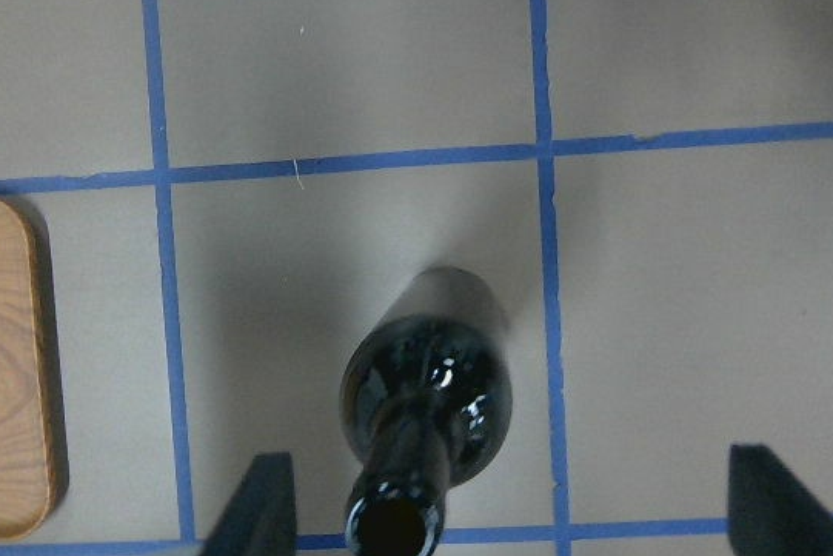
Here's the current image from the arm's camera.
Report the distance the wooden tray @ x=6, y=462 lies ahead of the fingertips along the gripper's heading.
The approach-axis offset between the TCP and the wooden tray is 12 in.
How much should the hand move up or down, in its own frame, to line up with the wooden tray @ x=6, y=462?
The TCP, moving up or down in the gripper's own frame to center on the wooden tray @ x=6, y=462, needs to go 6 in down.
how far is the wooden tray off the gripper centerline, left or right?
The horizontal offset in the image from the tool tip to the wooden tray is 12 in left.
